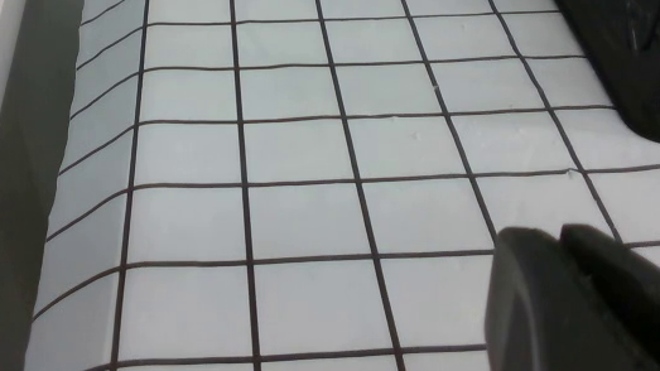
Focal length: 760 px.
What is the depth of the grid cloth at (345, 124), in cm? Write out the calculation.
True size ≈ 27.7 cm
Edges: (70, 124), (624, 124)
Apparent size = 624 - 70 = 554 px
Depth = focal length * true size / apparent size = 760 * 27.7 / 554 = 38.0 cm
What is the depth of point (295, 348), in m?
0.28
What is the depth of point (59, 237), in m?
0.33
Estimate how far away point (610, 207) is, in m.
0.34
